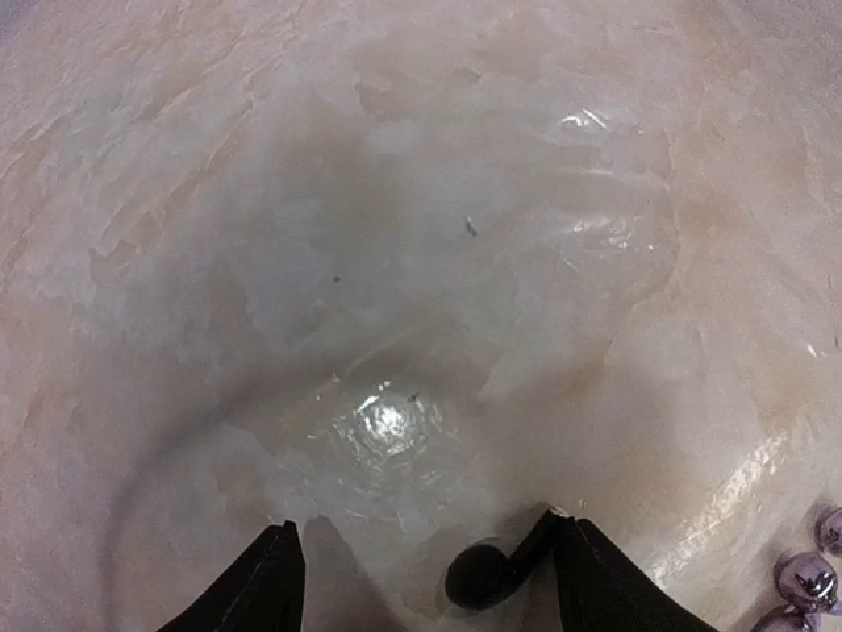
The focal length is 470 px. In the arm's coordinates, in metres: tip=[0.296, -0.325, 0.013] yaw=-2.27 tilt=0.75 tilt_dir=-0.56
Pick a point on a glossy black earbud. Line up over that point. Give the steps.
Glossy black earbud: at (483, 578)
Spot straight below the gripper: (431, 541)
Gap right in the picture ≈ 0.012 m
Gap up in the picture ≈ -0.010 m
Picture right, in the arm's axes = (cos(yaw), sin(yaw)) = (cos(-2.27), sin(-2.27)) = (-0.644, -0.765)
Picture up, in the arm's axes = (-sin(yaw), cos(yaw)) = (0.765, -0.644)
Move = gap right × picture right + gap up × picture up = 0.012 × (-0.644, -0.765) + (-0.010) × (0.765, -0.644) = (-0.015, -0.003) m
New position = tip + move = (0.296, -0.325) + (-0.015, -0.003) = (0.281, -0.328) m
Distance to move = √((-0.015)² + (-0.003)²) = 0.015 m
Lined up to begin with (within 0.02 m)? 0.015 < 0.02, so yes
